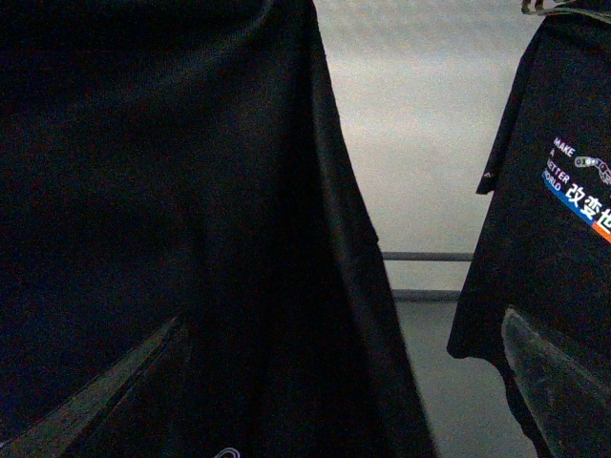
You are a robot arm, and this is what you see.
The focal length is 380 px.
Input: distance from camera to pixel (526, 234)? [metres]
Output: roughly 0.697 metres
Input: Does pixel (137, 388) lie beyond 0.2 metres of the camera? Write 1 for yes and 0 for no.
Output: 0
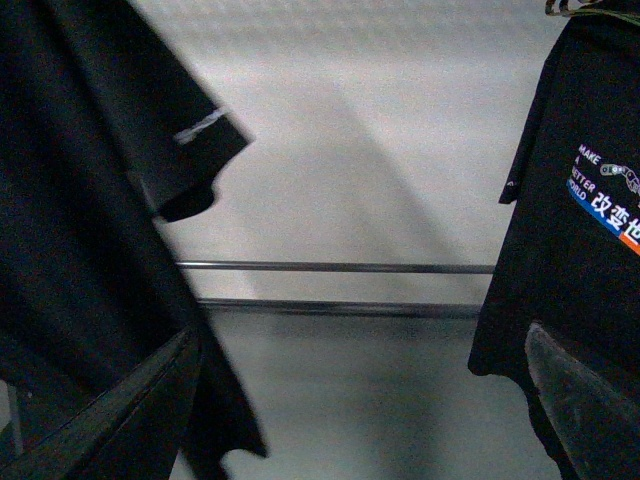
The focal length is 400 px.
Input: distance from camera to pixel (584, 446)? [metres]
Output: roughly 0.078 metres
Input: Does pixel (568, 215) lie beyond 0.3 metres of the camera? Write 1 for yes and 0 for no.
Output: 1
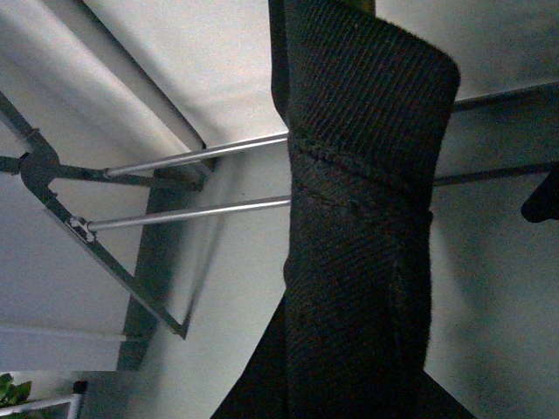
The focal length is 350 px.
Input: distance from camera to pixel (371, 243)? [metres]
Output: roughly 0.065 metres
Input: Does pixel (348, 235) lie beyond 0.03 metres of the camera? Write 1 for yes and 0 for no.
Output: 1
